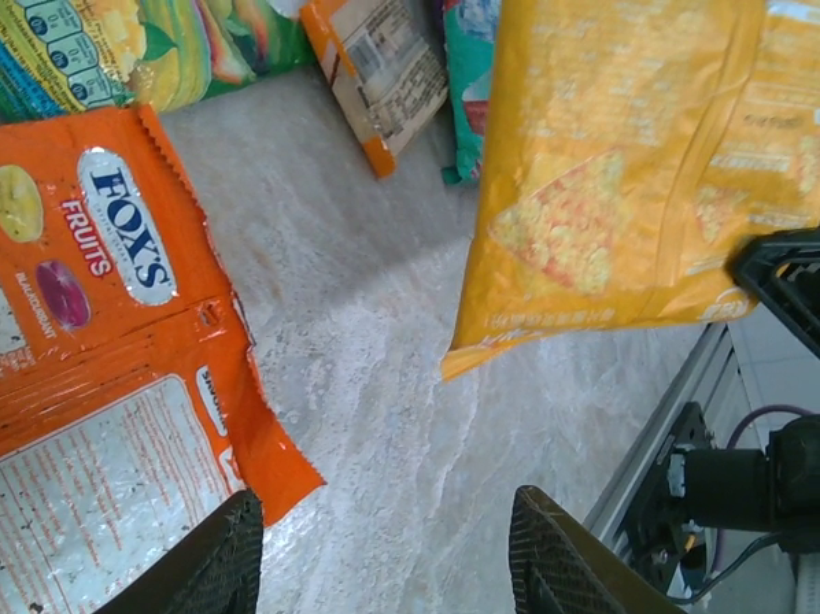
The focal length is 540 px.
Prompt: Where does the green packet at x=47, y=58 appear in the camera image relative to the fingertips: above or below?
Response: above

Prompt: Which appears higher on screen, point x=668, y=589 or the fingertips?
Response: the fingertips

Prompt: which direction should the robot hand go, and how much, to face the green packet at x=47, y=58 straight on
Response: 8.8 cm left, 7.3 cm up

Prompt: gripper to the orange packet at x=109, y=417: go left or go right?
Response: left

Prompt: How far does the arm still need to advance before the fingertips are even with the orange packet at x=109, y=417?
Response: 3.7 cm

